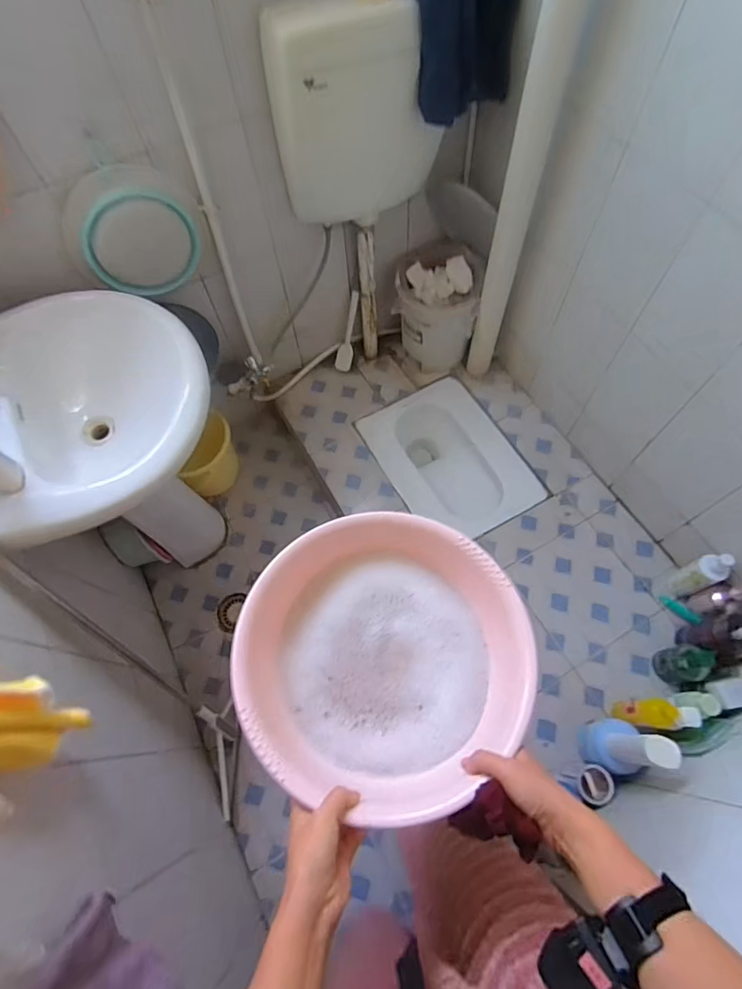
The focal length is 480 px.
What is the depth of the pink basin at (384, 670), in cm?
60.7
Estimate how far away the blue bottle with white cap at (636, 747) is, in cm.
98.3
